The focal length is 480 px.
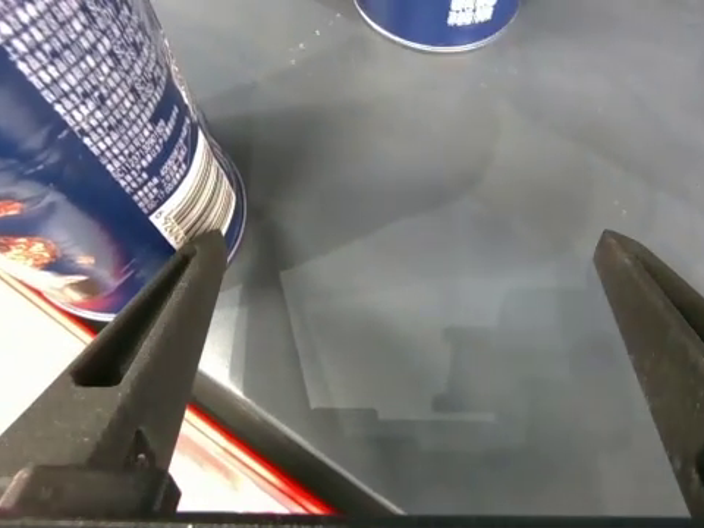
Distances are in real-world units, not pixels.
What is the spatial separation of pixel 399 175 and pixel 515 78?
6.2 cm

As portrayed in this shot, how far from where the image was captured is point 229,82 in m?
0.175

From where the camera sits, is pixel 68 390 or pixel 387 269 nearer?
pixel 68 390

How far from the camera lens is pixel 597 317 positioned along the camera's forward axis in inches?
5.70

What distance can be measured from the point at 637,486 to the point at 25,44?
165 mm

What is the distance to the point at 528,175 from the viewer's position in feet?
0.533

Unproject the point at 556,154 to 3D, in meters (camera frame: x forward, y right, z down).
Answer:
(0.166, 0.072, -0.039)

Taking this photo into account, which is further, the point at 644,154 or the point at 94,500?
the point at 644,154

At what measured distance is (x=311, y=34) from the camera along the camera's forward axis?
0.607ft

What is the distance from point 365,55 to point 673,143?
118 millimetres

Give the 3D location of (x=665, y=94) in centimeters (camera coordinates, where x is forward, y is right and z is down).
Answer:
(17.8, 12.0, -6.5)

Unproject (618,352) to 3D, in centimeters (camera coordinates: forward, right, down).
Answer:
(14.1, 8.0, 2.7)

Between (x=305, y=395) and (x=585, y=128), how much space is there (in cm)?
13.5

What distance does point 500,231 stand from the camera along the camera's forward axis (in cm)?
15.4

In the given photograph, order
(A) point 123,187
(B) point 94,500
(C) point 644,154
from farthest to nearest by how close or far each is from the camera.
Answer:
(C) point 644,154 → (A) point 123,187 → (B) point 94,500

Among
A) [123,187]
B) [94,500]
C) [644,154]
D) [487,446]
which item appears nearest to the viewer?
[94,500]

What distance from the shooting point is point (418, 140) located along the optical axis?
0.165 meters

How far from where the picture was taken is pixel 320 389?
136 mm

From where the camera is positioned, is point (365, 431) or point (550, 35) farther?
point (550, 35)

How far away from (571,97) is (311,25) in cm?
10.3

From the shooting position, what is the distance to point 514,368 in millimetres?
138

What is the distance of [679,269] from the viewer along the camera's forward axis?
0.500ft

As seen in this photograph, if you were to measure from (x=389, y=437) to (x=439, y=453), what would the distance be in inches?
0.55
